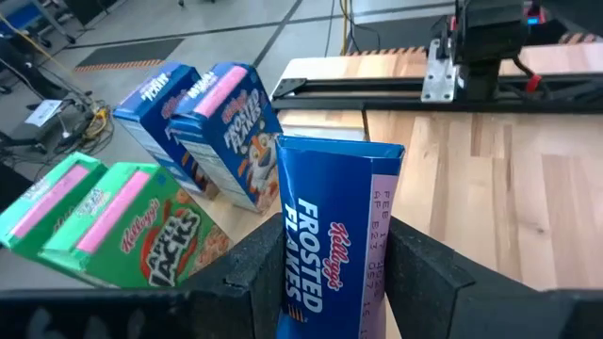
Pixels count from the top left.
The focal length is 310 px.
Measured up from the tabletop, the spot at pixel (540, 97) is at 22 mm.
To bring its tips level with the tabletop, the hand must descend 289 mm.
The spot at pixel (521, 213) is 0 mm above the tabletop.
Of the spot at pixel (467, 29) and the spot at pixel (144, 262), the spot at pixel (144, 262) is higher.
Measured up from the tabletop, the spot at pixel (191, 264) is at 193 mm.
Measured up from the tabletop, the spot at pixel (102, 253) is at 263 mm.
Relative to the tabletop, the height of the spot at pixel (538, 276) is 0 mm.
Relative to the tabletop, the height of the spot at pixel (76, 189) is 265 mm.
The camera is 385 mm above the tabletop.
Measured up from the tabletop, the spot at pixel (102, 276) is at 255 mm.
